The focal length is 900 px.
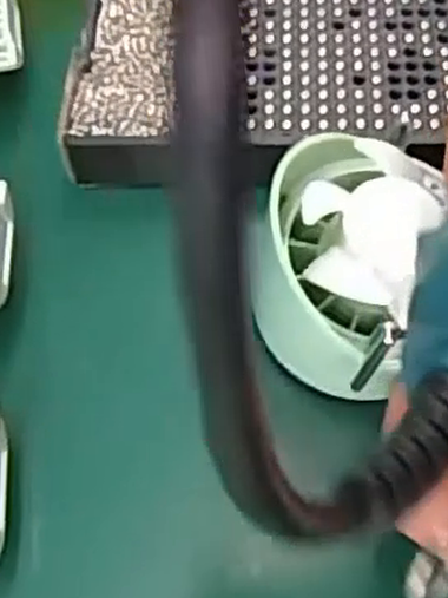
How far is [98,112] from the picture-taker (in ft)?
0.922

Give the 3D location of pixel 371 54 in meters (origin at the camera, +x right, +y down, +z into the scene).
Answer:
(0.050, -0.082, 0.293)

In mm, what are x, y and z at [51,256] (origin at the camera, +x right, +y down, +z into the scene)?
(-54, -14, 286)

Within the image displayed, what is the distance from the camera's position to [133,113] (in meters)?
0.280

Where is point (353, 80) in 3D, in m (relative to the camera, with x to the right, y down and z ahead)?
(0.042, -0.072, 0.289)

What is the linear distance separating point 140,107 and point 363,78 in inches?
2.91

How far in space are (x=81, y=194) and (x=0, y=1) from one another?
0.071 meters

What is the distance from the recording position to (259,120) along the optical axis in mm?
284

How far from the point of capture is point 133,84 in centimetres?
28.4

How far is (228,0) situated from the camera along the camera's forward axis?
11.92 inches

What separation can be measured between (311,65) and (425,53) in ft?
0.126

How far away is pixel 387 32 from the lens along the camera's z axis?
29.7cm

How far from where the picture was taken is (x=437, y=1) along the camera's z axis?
301mm

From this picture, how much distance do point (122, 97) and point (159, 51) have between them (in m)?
0.021

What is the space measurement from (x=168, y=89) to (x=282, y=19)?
51 millimetres

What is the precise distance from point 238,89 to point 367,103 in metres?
0.042

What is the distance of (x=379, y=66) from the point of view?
0.955ft

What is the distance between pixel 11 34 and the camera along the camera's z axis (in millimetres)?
289
